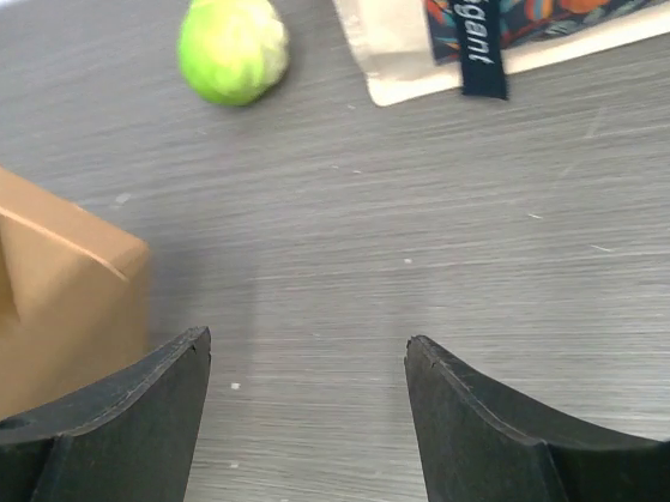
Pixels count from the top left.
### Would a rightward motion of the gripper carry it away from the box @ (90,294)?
yes

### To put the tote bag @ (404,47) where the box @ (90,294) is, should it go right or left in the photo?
left

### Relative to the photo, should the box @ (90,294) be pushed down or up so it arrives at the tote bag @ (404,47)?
up

